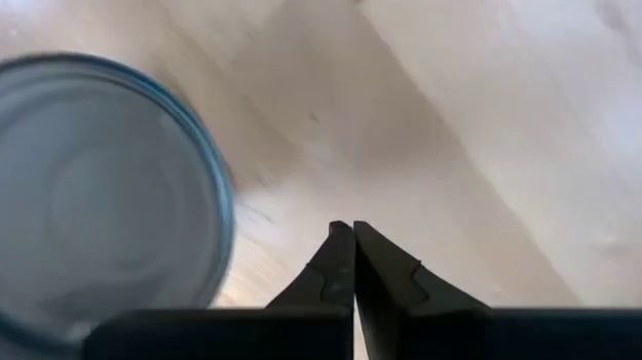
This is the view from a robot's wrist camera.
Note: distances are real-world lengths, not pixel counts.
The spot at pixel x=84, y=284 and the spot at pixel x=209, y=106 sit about 0.070 m from each other.
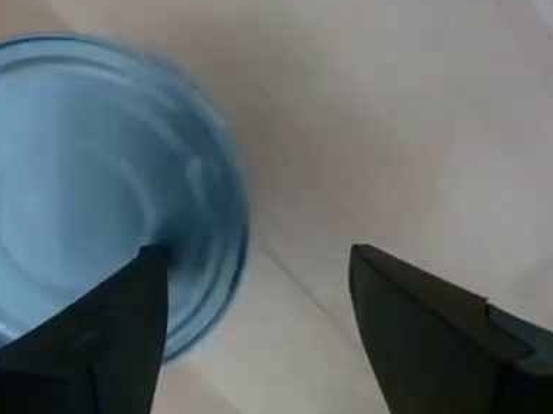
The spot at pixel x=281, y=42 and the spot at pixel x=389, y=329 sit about 0.079 m from each other.
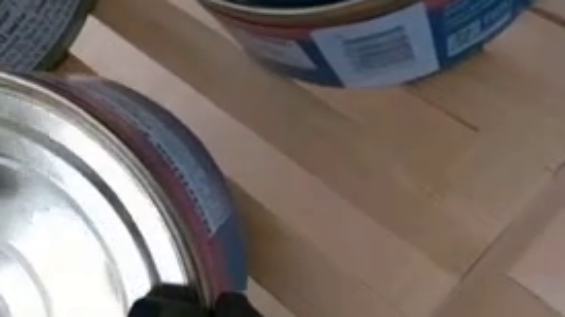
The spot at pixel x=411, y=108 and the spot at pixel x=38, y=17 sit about 0.097 m from each other.
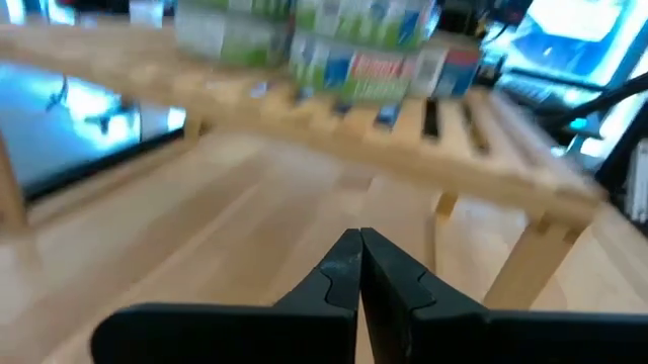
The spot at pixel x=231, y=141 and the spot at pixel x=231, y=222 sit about 0.198 m from each other.
